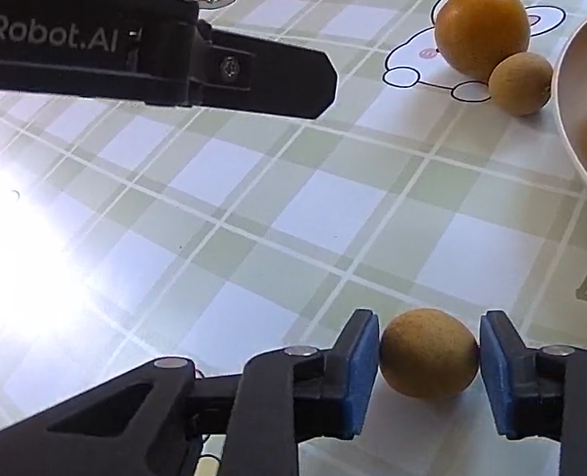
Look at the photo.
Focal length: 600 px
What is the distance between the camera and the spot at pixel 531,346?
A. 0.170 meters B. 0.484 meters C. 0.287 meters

A.

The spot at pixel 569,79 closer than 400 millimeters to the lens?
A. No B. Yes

B.

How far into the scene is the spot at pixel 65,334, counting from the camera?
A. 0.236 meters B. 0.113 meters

A.

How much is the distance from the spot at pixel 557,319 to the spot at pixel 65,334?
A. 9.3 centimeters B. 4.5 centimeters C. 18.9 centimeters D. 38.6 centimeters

C.

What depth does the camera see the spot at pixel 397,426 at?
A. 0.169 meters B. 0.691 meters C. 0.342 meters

A.

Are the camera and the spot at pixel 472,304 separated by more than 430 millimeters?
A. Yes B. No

B.

